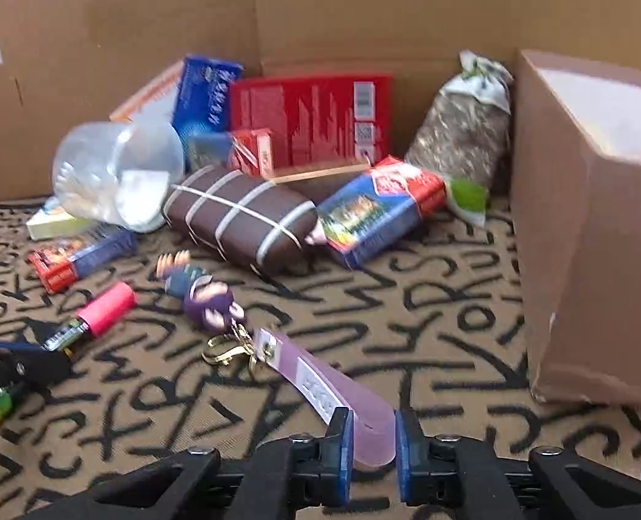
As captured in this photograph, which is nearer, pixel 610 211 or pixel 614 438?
pixel 610 211

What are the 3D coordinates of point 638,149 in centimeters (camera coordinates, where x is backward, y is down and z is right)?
(-33.2, -10.8, 27.8)

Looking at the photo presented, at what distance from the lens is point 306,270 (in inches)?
11.98

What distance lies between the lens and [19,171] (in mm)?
545

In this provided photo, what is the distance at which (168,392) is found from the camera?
8.65 inches

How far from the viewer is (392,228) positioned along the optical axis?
0.304 metres

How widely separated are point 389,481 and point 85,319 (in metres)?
0.209

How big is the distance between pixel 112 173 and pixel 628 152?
43.0 cm

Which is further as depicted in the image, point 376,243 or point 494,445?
point 376,243

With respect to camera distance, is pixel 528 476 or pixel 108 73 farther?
pixel 108 73

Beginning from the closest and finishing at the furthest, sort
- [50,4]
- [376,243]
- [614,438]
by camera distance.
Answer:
[614,438] < [376,243] < [50,4]

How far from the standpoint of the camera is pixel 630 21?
0.281 meters

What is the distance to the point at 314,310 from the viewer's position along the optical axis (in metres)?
0.266

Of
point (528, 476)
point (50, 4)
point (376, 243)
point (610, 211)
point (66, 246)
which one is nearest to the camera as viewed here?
point (528, 476)

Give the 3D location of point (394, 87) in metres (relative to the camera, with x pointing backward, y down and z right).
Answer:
(-0.381, -0.152, 0.061)

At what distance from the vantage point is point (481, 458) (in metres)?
0.083

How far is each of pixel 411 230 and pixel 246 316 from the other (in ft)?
0.456

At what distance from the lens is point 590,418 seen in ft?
0.565

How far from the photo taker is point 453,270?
0.286 m

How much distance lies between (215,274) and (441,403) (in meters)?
0.179

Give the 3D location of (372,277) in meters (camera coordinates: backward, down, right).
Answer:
(-0.288, 0.011, 0.033)

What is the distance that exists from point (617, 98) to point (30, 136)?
66.2cm

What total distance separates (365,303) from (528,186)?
0.395ft
